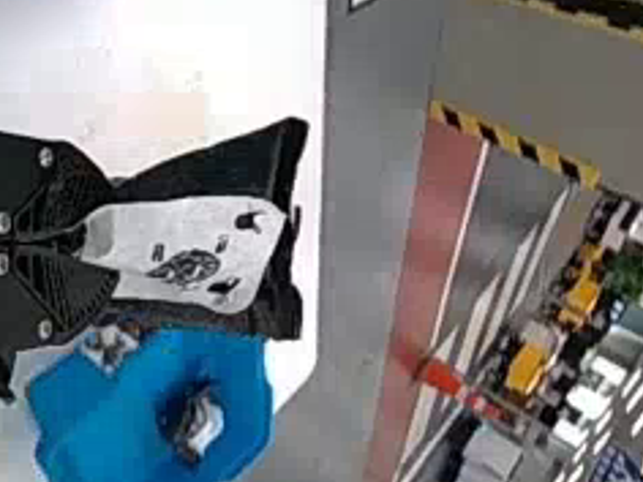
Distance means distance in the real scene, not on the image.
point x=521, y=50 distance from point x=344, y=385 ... 224 cm.
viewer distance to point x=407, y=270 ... 369 cm.
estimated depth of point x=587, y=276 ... 931 cm.
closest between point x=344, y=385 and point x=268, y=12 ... Point x=268, y=12.
